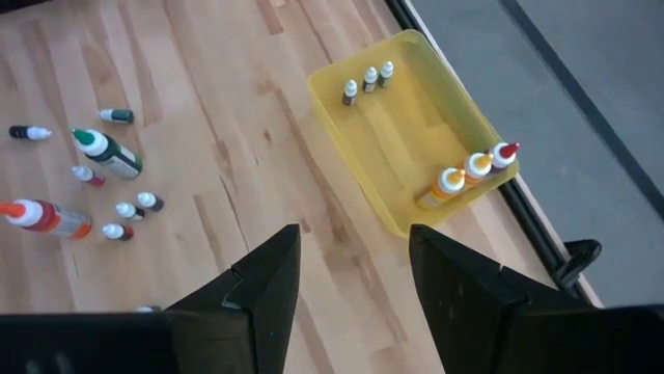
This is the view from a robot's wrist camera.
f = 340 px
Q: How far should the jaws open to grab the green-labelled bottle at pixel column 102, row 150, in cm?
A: Approximately 3.4 cm.
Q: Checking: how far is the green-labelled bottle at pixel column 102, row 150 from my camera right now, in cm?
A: The depth is 39.3 cm.
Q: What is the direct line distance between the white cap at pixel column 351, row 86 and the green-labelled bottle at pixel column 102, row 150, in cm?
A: Straight line: 32.5 cm.
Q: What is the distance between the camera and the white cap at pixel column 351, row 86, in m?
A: 0.482 m.
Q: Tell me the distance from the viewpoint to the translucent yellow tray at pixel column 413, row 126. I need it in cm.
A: About 51.5 cm.
